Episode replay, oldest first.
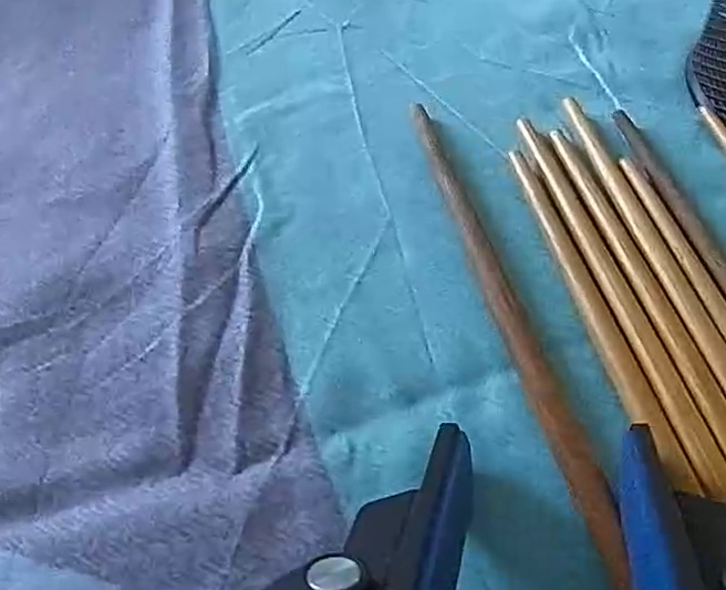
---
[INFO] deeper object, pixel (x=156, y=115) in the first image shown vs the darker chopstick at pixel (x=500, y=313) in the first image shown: pixel (x=156, y=115) in the first image shown
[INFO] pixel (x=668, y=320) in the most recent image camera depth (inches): 4.9
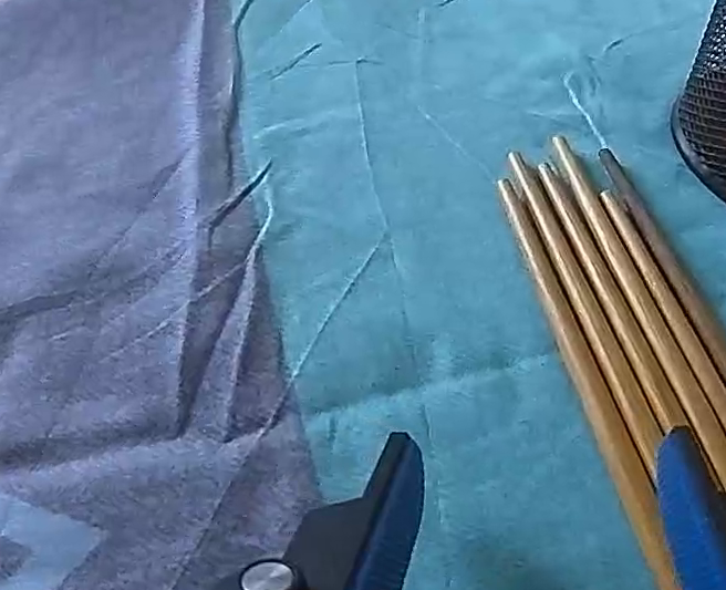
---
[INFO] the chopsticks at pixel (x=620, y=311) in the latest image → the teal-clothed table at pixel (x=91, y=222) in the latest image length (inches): 5.8
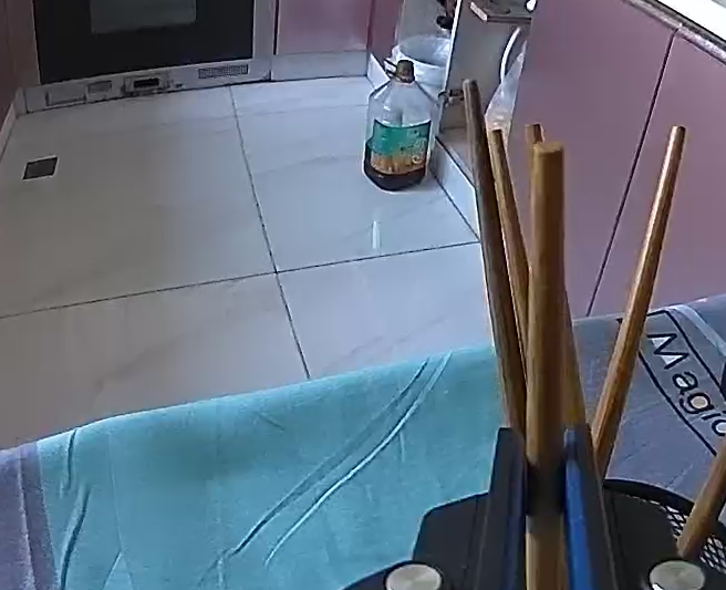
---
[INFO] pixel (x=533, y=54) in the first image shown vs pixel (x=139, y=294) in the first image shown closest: pixel (x=139, y=294) in the first image shown
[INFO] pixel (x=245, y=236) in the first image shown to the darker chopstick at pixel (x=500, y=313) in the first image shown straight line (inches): 2.2
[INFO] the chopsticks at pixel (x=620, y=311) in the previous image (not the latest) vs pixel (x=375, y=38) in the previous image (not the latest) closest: chopsticks at pixel (x=620, y=311) in the previous image (not the latest)
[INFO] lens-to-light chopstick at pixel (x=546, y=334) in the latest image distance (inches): 4.3
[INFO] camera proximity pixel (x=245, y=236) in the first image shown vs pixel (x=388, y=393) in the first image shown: pixel (x=388, y=393) in the first image shown
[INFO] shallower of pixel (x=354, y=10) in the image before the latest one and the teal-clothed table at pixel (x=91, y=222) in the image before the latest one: teal-clothed table at pixel (x=91, y=222) in the image before the latest one
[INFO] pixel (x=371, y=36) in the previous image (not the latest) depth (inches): 9.4
